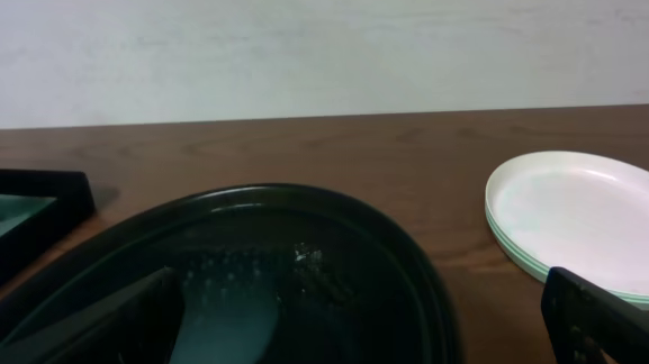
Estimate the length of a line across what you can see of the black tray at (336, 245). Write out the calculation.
Real size ≈ 35.3 cm
Edges: (31, 277), (436, 276)
Size in the image = sqrt((436 - 31)^2 + (277 - 276)^2) = 405 px
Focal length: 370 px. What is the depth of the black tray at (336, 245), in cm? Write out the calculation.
Depth = focal length * real size / size in the image = 370 * 35.3 / 405 = 32.2 cm
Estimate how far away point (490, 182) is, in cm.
36.1
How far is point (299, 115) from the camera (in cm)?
62.6
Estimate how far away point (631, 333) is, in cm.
6.5
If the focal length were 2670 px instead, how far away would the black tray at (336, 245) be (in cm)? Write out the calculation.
Depth = focal length * real size / size in the image = 2670 * 35.3 / 405 = 232.7 cm
